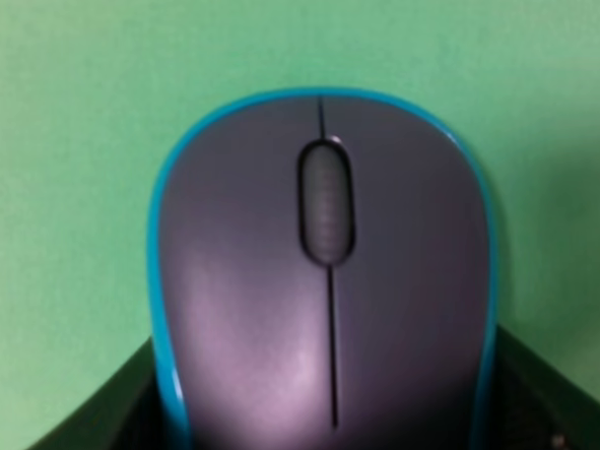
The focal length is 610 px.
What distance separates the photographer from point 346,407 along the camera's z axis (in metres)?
0.097

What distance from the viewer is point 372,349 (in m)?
0.099

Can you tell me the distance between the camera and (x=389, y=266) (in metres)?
0.102

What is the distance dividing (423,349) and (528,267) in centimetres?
4.1

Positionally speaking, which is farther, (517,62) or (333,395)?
(517,62)

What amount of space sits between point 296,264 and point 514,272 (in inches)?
2.12

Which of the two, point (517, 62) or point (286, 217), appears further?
point (517, 62)

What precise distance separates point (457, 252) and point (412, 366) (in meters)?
0.022

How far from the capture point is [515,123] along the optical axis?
0.421 ft

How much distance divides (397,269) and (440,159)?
0.026 m

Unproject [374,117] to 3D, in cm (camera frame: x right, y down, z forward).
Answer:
(1.4, -2.0, 11.6)

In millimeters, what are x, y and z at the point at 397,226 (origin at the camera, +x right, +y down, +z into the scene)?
(17, 0, 105)

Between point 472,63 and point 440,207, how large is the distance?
0.037 m

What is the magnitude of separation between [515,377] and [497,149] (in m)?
0.050

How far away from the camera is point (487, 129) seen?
0.420ft

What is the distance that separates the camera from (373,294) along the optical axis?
100mm

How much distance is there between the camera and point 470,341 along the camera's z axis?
0.347 feet

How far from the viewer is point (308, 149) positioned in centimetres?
10.9

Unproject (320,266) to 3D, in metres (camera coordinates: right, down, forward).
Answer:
(0.003, 0.007, 0.100)

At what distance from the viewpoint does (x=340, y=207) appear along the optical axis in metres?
0.103

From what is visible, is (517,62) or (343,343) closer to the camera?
(343,343)
